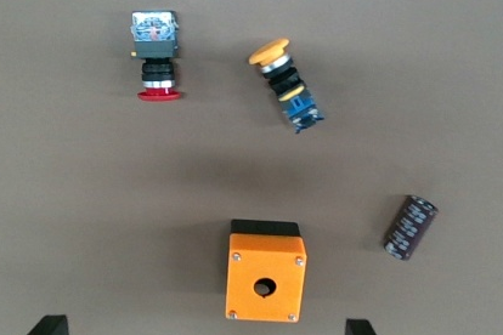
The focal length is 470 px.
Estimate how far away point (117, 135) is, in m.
0.460
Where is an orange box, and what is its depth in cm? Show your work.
Location: (267, 255)
Edge pixels: (264, 319), (269, 221)
Size in the image = √((269 - 264)² + (319 - 221)²) = 98 px
Physical size ≈ 9.7 cm
Depth = focal length × physical size / size in the image = 470 × 9.7 / 98 = 46.5 cm
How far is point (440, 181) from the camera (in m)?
0.480
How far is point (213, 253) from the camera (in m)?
0.507
